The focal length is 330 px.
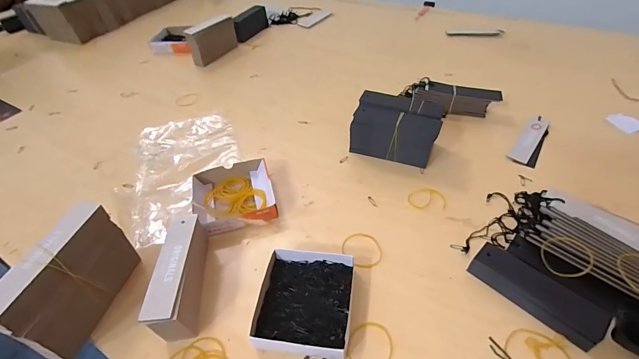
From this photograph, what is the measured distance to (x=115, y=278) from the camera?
1.279 ft

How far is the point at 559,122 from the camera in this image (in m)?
0.561

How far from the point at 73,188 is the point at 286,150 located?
1.171ft

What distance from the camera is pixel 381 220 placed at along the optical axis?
447 mm

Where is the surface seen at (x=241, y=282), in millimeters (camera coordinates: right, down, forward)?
(-93, 123, 399)

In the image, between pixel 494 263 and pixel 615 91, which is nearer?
pixel 494 263

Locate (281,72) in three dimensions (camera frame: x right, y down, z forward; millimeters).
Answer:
(-88, -247, 772)

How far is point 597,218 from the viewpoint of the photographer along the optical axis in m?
0.397

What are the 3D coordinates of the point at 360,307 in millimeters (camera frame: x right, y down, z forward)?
(45, 140, 364)

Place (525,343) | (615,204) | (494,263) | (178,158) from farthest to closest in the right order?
(178,158)
(615,204)
(494,263)
(525,343)

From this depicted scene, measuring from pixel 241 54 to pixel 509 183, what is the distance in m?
0.668

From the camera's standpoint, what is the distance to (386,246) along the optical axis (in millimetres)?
416

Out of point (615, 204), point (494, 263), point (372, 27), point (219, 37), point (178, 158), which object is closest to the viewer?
point (494, 263)

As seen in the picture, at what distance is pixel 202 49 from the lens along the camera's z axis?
76.2 cm

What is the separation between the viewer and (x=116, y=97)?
0.717 meters

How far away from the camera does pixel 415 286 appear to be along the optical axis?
0.373 meters

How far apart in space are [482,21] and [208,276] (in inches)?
34.66

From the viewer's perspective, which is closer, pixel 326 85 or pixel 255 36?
pixel 326 85

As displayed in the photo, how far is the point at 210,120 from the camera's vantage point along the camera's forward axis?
603 mm

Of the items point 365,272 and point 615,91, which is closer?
point 365,272

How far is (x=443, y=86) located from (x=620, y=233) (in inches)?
13.07

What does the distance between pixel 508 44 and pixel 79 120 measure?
0.943m

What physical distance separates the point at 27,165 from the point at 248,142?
0.382 meters
